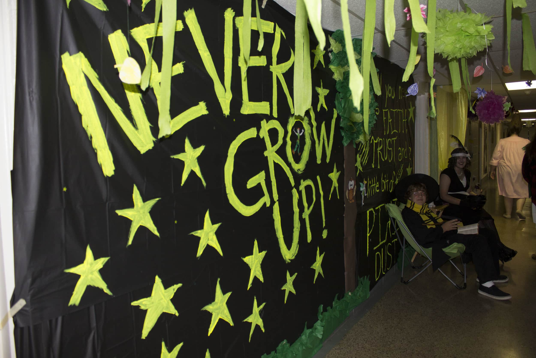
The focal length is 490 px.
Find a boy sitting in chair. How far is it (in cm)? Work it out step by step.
Location: (447, 234)
Edge pixels: (398, 182), (511, 297)
Span in the image = sqrt((511 - 398)^2 + (297 - 182)^2) = 161 px
True span ≈ 132.6 cm
Depth = focal length * true span / span in the image = 490 * 132.6 / 161 = 403.6 cm
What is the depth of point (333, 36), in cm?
318.1
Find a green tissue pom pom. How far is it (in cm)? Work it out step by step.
Location: (461, 34)
Edge pixels: (424, 36), (491, 31)
Span in the image = sqrt((491 - 424)^2 + (36 - 31)^2) = 67 px
True span ≈ 33.6 cm
Depth = focal length * true span / span in the image = 490 * 33.6 / 67 = 245.7 cm
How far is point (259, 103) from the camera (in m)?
2.530
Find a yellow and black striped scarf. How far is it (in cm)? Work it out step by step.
Location: (424, 213)
Edge pixels: (407, 200), (441, 222)
Span in the image = sqrt((441 - 407)^2 + (222 - 200)^2) = 40 px
True span ≈ 34.3 cm
Depth = focal length * true span / span in the image = 490 * 34.3 / 40 = 420.2 cm
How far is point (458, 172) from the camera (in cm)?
496.8
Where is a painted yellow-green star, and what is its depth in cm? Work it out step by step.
Location: (88, 276)
Edge pixels: (75, 305), (92, 253)
Span in the image = sqrt((92 - 75)^2 + (305 - 253)^2) = 55 px
True span ≈ 21.4 cm
Depth = focal length * true span / span in the image = 490 * 21.4 / 55 = 190.7 cm
